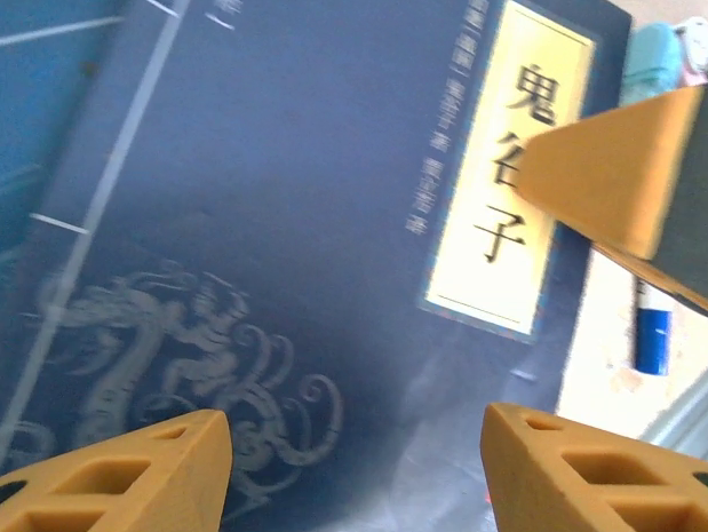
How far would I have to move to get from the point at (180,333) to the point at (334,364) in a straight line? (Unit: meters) 0.034
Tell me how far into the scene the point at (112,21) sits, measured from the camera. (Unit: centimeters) 9.4
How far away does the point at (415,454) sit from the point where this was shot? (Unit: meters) 0.109
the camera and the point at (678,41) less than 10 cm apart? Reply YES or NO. NO
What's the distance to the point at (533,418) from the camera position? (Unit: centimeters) 8.2
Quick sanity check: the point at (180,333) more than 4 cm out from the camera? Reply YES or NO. YES
